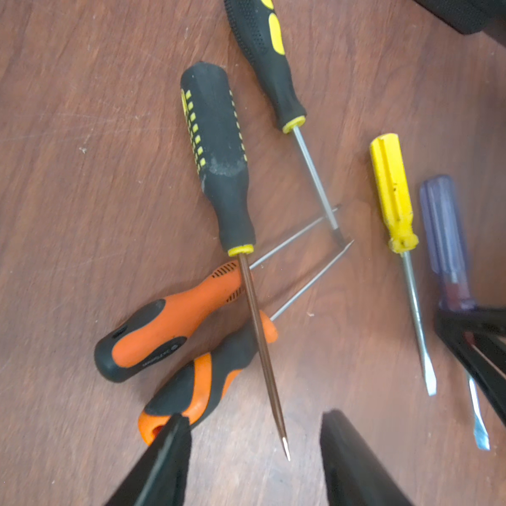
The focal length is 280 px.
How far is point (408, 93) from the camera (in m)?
0.197
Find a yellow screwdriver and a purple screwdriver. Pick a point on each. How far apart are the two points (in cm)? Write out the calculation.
Yellow screwdriver: at (387, 157), depth ≈ 17.0 cm
Purple screwdriver: at (437, 192), depth ≈ 17.8 cm
Gap in the image plane ≈ 4.0 cm
Depth gap = 17.8 − 17.0 = 0.8 cm
Total distance = √(gap in the image plane² + depth gap²) = √(4.0² + 0.8²) = 4.1 cm
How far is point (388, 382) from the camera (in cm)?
18.2
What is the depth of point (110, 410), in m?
0.146
